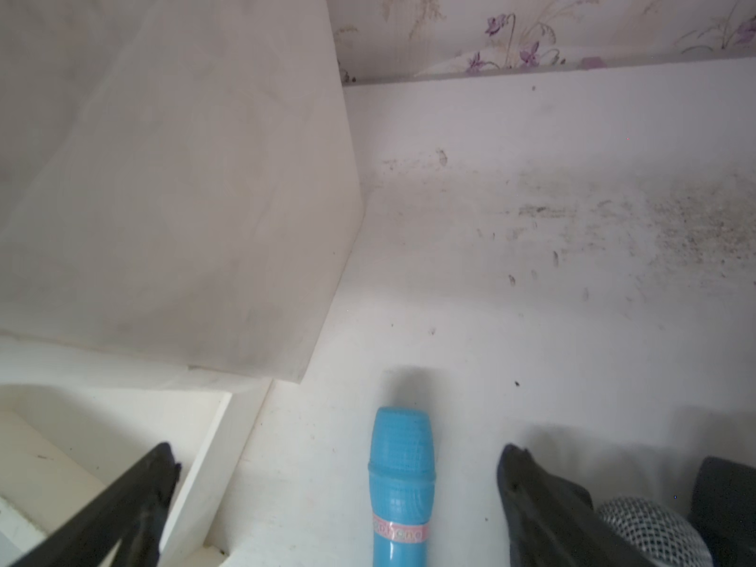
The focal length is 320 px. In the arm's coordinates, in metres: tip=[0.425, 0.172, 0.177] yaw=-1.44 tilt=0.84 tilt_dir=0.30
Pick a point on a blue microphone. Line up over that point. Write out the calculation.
Blue microphone: pixel (403, 473)
Where the gripper would land: (370, 434)
Error right in the image ≈ 0.022 m
Error up in the image ≈ -0.020 m
Image right, in the arm's axes = (cos(yaw), sin(yaw)) = (cos(-1.44), sin(-1.44)) = (0.130, -0.991)
Image up, in the arm's axes = (-sin(yaw), cos(yaw)) = (0.991, 0.130)
Move = error right × image right + error up × image up = 0.022 × (0.130, -0.991) + (-0.020) × (0.991, 0.130) = (-0.017, -0.024) m
New position = tip + move = (0.425, 0.172) + (-0.017, -0.024) = (0.408, 0.148) m
Distance to move = √((-0.017)² + (-0.024)²) = 0.029 m
Lined up before the move (within 0.02 m)? 0.029 ≥ 0.02, so no
